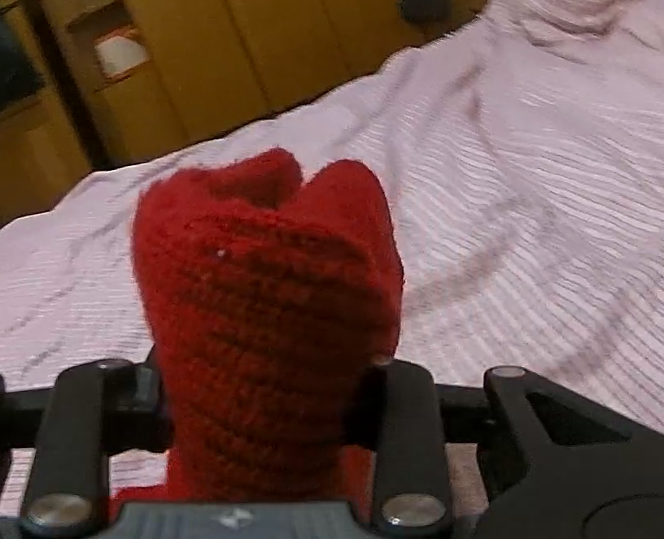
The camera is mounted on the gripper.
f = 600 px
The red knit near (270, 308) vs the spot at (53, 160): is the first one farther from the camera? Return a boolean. false
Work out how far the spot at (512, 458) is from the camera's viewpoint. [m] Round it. Depth: 0.08 m.
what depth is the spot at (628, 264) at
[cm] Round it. 37 cm, roughly.
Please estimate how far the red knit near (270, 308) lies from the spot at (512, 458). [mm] 42 mm
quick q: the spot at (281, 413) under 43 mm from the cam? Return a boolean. false
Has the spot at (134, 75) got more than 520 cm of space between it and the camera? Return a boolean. false
